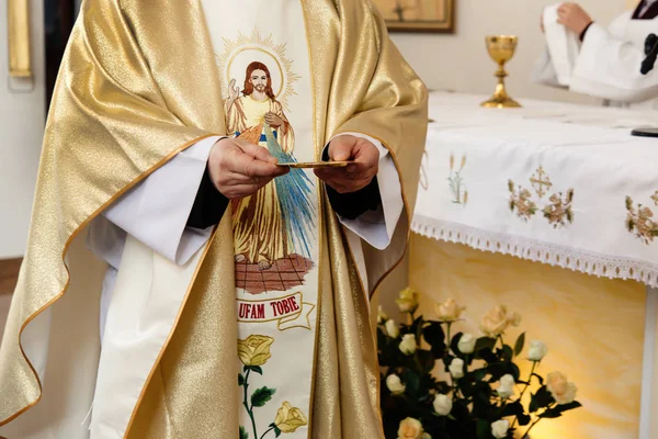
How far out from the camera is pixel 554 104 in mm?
3502

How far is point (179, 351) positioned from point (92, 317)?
0.34 metres

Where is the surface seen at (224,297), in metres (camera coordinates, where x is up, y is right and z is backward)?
(-0.14, -0.19, -1.58)

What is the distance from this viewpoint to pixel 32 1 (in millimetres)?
5211

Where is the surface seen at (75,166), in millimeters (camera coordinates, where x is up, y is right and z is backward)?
(92, -441, -1532)

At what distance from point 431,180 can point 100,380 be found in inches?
52.1

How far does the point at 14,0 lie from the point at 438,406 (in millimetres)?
3841

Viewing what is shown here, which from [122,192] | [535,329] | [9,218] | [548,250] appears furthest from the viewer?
[9,218]

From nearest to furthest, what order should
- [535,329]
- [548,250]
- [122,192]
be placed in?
1. [122,192]
2. [548,250]
3. [535,329]

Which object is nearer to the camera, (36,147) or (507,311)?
(507,311)

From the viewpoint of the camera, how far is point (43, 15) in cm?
521

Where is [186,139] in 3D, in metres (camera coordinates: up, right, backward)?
(0.13, -0.24, -1.47)

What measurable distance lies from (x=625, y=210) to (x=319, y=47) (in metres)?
0.83

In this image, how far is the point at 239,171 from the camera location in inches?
55.1

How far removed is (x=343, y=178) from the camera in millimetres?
1484

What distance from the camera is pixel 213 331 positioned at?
158 cm

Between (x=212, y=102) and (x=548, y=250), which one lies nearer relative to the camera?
(x=212, y=102)

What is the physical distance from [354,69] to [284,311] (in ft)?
1.65

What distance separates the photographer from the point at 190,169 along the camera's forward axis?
1.47 m

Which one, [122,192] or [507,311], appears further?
[507,311]

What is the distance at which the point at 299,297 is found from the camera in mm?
1665

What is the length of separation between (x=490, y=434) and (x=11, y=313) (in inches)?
52.8

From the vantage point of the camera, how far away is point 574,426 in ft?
8.27
